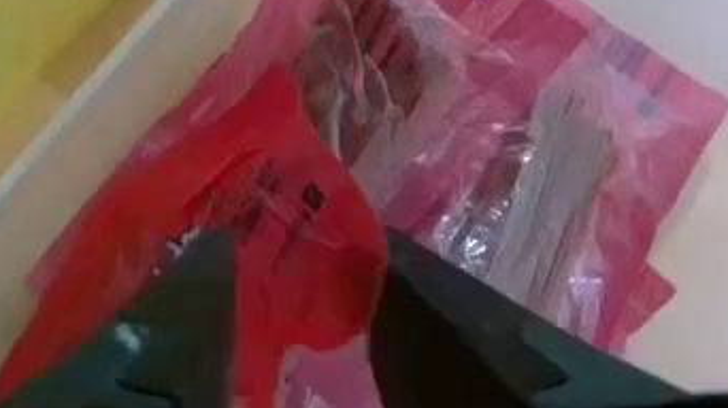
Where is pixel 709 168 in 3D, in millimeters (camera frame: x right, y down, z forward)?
(82, -9, 183)

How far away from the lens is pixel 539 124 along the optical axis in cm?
14.7

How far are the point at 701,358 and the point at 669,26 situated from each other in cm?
8.0

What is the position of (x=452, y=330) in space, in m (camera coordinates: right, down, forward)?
(0.009, 0.013, 0.077)

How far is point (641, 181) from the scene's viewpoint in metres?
0.156

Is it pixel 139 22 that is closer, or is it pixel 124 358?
pixel 124 358

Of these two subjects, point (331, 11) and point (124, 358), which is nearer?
point (124, 358)

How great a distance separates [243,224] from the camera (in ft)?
0.349

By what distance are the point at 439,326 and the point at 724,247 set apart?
130 millimetres

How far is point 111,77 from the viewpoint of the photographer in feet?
0.502

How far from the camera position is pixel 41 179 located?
0.495 ft

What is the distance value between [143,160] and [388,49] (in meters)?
0.049

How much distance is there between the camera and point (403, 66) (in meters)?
0.129

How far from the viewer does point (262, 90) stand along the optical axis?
4.81 inches

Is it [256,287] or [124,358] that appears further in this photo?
[256,287]

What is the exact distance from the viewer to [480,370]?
7.1cm

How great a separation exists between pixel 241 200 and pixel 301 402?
57 millimetres

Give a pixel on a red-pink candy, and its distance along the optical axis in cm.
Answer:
(284, 222), 10.5 cm
